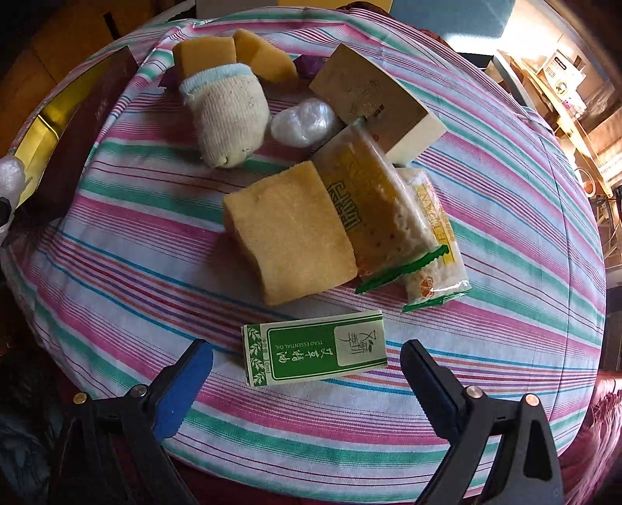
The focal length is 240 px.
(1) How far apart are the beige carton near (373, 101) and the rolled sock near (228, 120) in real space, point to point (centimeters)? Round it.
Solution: Somewhere around 10 cm.
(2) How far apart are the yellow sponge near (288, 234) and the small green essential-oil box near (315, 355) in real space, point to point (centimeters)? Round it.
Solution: Somewhere around 6 cm.
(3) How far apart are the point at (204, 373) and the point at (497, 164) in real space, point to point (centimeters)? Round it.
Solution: Somewhere around 33 cm.
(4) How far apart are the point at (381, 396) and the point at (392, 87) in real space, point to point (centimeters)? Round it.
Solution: Somewhere around 20 cm.
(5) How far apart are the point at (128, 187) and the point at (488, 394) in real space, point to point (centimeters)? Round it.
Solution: Somewhere around 35 cm.
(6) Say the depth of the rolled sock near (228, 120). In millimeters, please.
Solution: Estimated at 123 mm.
